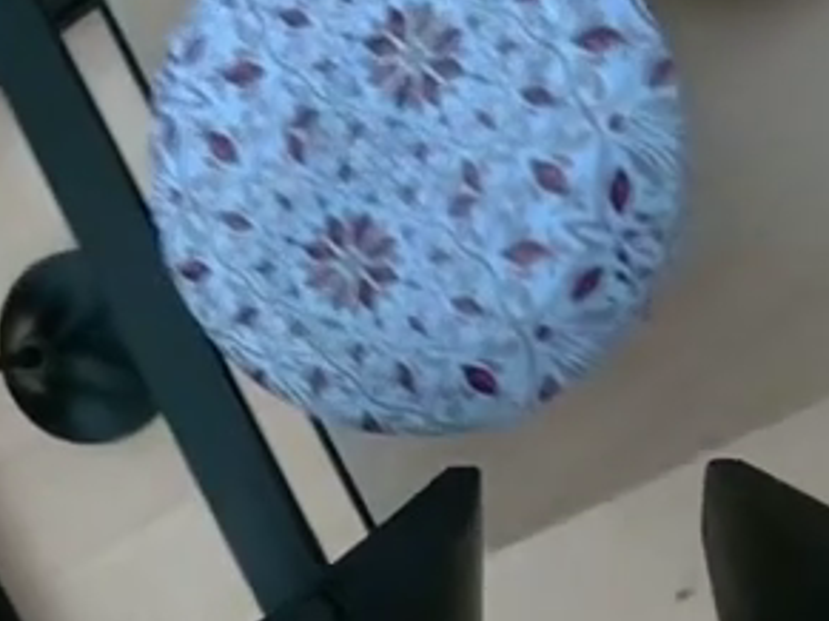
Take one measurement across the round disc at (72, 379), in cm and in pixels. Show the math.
True span ≈ 6.1 cm
Endpoints: (24, 278), (103, 442)
Apparent span = √((103 − 24)² + (442 − 278)²) = 182 px
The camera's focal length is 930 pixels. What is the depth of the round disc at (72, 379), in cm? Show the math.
Depth = focal length × true span / apparent span = 930 × 6.1 / 182 = 31.2 cm
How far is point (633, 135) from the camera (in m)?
0.09
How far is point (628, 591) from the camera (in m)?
0.29
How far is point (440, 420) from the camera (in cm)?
9.9
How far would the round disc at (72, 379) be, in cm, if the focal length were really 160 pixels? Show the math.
Depth = focal length × true span / apparent span = 160 × 6.1 / 182 = 5.4 cm
